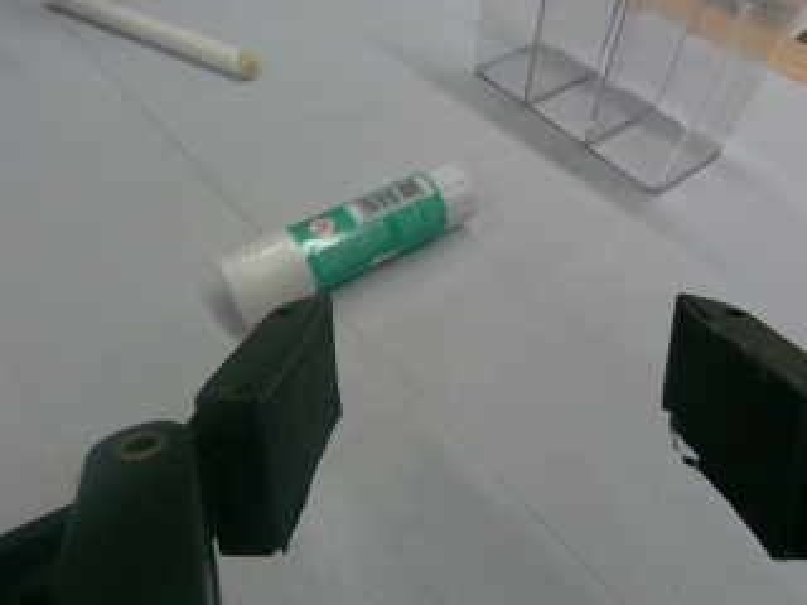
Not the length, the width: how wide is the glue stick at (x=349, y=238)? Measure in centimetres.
2.5 centimeters
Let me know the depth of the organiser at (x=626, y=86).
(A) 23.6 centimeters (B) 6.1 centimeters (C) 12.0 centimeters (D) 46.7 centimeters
A
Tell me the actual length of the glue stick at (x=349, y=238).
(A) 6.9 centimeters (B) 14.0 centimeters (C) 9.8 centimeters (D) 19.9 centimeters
C
